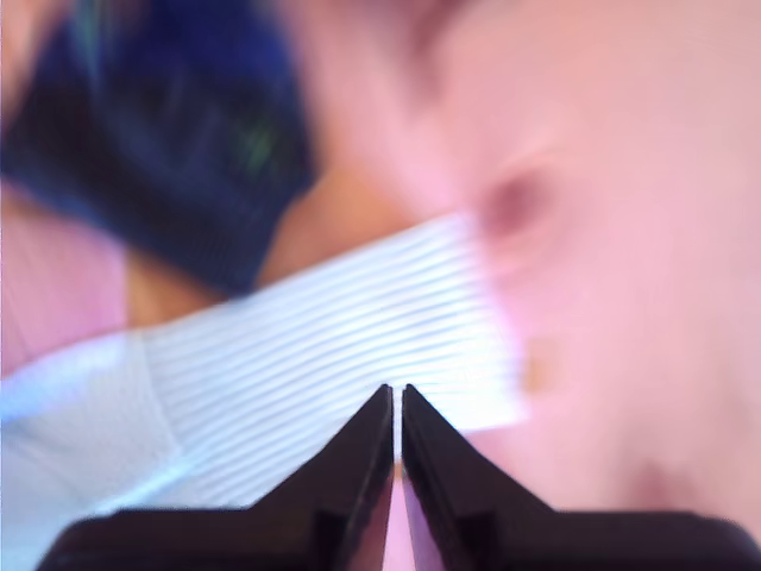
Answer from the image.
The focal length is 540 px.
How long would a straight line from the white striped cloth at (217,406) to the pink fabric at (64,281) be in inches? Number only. 2.1
